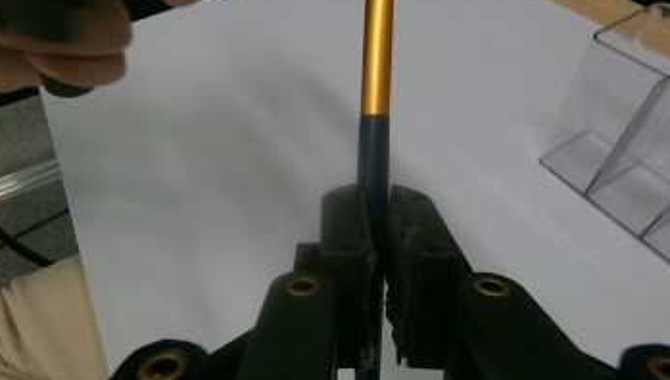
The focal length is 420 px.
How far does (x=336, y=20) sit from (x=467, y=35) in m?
0.137

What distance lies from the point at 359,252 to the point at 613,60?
0.228 m

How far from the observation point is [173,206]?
310mm

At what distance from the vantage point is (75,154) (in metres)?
0.354

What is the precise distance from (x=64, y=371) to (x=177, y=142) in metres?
0.193

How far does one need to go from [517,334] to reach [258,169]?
0.926 feet

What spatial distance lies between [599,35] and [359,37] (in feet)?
0.787

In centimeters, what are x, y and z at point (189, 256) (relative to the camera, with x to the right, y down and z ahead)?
(-9.9, 4.5, 28.2)

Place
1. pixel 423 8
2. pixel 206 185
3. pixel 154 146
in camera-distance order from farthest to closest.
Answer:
1. pixel 423 8
2. pixel 154 146
3. pixel 206 185

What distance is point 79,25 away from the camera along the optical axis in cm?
15.6

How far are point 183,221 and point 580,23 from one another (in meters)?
0.415

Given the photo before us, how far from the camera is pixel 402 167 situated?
12.44 inches

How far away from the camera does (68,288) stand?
0.337 metres

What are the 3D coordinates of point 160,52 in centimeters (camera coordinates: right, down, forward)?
(-18.3, -14.4, 43.8)

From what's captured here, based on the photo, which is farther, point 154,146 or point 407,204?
point 154,146

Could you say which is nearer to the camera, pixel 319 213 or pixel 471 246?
pixel 471 246

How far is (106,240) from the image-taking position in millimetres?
295

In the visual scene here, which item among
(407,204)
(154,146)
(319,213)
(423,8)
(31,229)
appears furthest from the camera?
(31,229)

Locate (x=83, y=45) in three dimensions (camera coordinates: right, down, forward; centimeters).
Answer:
(-9.8, -5.6, 16.2)

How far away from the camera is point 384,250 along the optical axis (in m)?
0.087

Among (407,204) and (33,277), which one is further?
(33,277)

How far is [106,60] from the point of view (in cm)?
17.3

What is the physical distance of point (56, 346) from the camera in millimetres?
306
